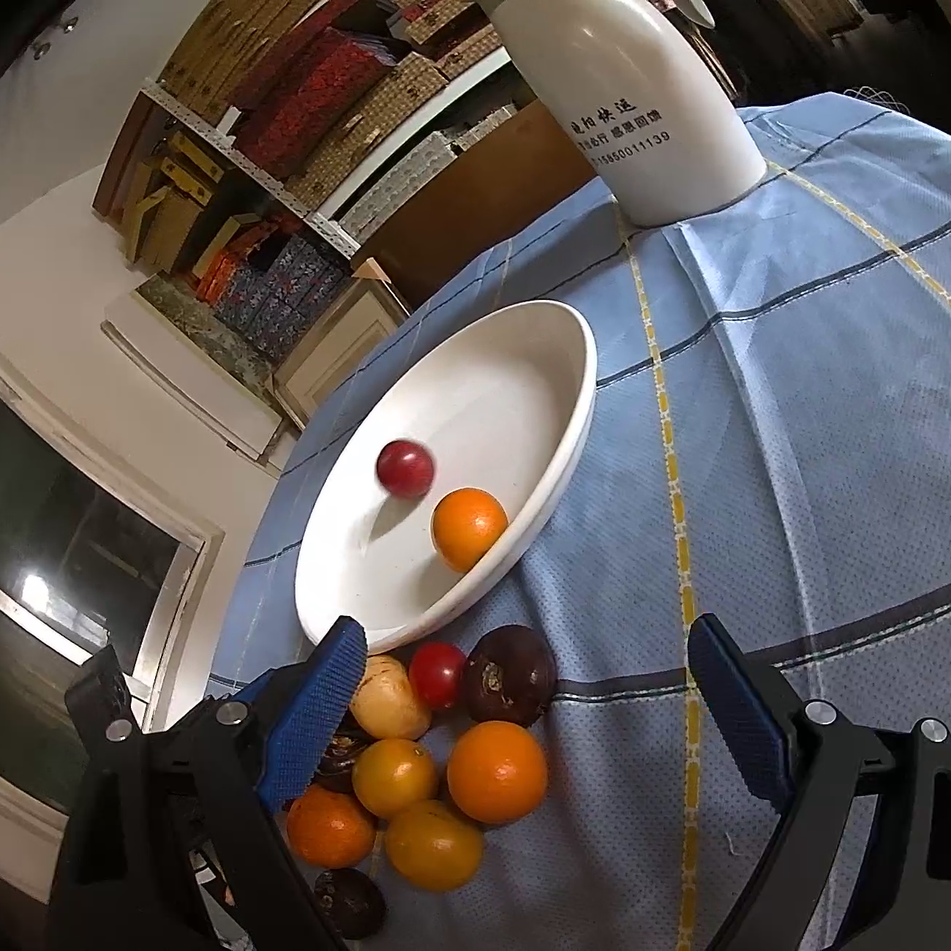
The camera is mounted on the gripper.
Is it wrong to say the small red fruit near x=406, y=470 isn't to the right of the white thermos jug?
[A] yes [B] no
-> [B]
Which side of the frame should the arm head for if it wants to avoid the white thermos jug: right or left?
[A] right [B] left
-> [B]
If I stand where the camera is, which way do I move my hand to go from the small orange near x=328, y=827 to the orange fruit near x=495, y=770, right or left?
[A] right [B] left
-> [A]
